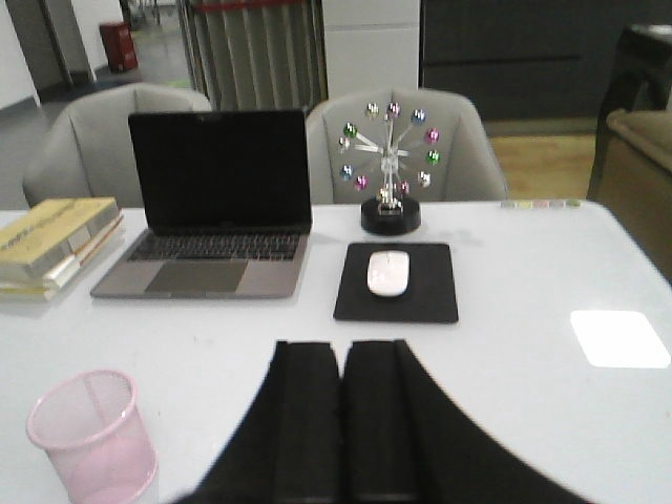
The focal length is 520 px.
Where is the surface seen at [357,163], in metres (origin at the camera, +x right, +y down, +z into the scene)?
(0.053, -0.166, 1.117)

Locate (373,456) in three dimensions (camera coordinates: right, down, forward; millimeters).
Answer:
(6, 35, 83)

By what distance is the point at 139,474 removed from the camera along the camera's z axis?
0.475 metres

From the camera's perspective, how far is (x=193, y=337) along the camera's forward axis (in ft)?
2.216

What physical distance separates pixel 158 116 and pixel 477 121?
2.011ft

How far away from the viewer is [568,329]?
2.107 ft

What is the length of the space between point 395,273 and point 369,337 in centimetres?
11.8

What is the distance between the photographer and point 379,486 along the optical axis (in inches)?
3.05

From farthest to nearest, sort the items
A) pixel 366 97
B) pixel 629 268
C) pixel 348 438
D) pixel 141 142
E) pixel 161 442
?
pixel 366 97 → pixel 141 142 → pixel 629 268 → pixel 161 442 → pixel 348 438

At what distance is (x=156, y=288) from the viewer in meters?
0.763

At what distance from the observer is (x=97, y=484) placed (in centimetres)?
44.9

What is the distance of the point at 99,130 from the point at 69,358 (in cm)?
77.3

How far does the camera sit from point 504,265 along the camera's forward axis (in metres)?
0.771

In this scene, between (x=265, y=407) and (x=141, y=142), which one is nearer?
(x=265, y=407)

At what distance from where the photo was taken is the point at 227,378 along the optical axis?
608mm

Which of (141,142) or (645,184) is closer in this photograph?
(141,142)

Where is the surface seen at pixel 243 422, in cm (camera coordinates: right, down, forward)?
(-1.5, 3.1, 8.8)

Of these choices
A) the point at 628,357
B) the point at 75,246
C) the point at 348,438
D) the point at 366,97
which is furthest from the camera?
the point at 366,97

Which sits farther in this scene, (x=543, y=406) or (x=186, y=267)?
(x=186, y=267)

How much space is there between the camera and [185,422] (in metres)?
0.557

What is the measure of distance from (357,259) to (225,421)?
33.8 cm

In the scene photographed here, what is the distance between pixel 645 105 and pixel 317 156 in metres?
1.349

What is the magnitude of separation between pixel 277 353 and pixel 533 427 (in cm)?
49.2
